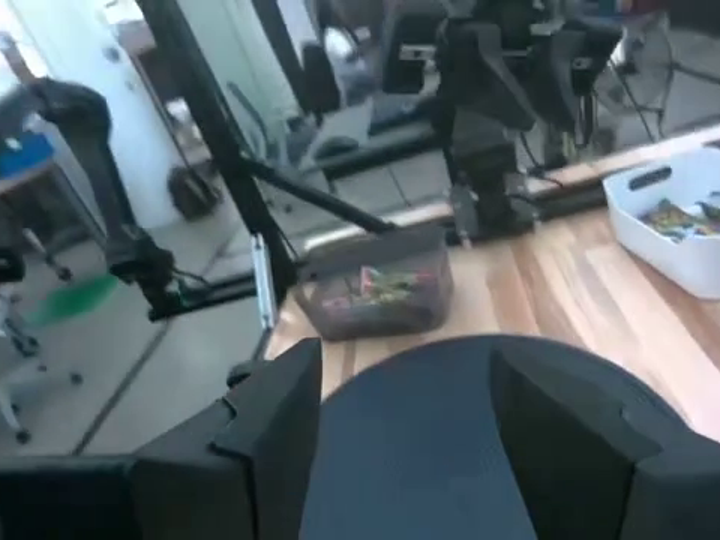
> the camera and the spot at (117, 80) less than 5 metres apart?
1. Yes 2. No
1. Yes
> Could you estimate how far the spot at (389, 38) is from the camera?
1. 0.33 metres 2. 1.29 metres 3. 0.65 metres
1. 0.33 metres
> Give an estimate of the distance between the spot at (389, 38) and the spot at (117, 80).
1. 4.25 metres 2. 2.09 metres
1. 4.25 metres
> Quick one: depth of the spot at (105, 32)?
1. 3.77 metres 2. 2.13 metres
1. 3.77 metres
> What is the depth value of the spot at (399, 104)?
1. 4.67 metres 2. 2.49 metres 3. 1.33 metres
3. 1.33 metres
